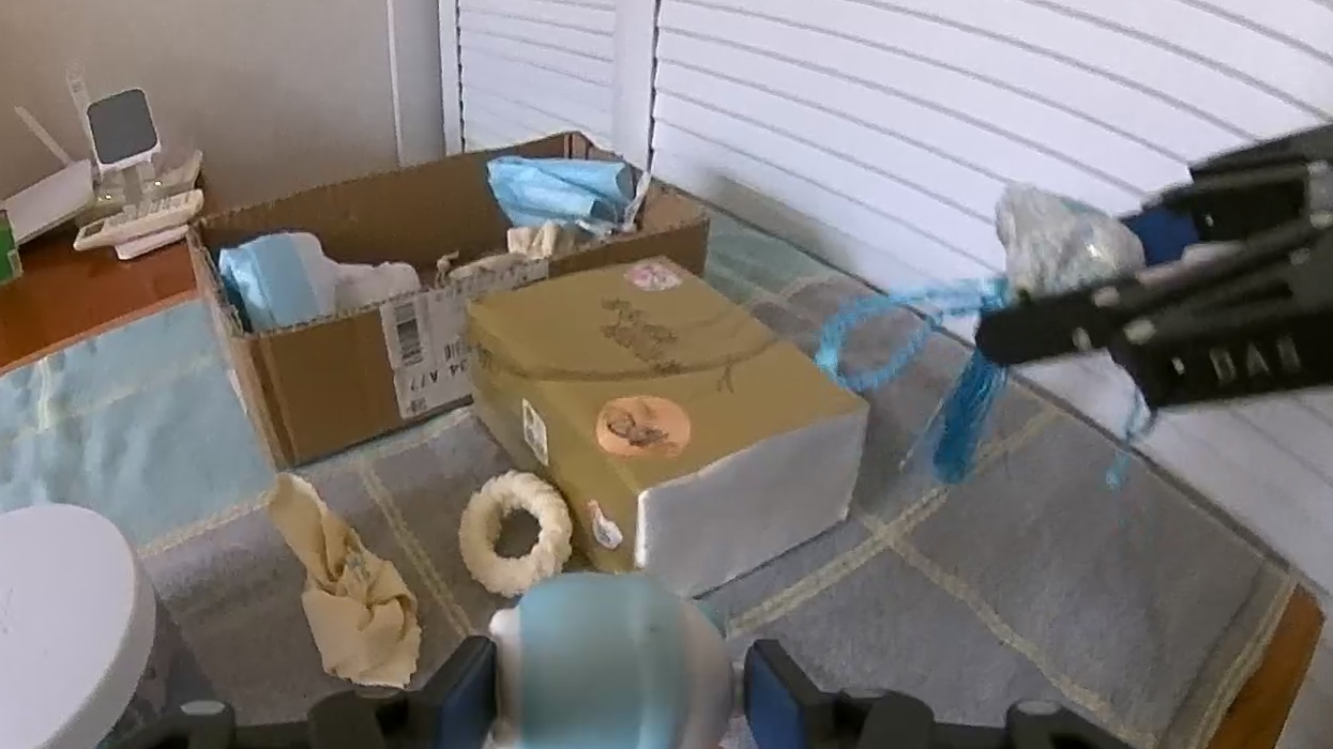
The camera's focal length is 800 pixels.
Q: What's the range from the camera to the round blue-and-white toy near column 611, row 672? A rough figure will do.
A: Approximately 13 cm
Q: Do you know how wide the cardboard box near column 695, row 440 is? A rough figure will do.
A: Approximately 10 cm
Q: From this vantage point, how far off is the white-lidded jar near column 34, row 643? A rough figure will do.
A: Approximately 16 cm
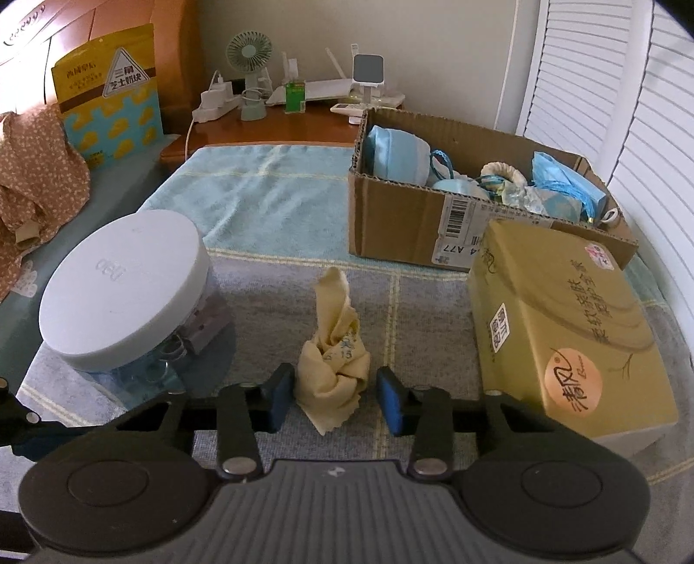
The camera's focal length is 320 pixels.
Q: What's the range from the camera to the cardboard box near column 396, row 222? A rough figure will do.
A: Approximately 20 cm
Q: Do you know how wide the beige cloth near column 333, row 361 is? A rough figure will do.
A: Approximately 3 cm
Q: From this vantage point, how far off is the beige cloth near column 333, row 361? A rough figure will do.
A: Approximately 15 cm
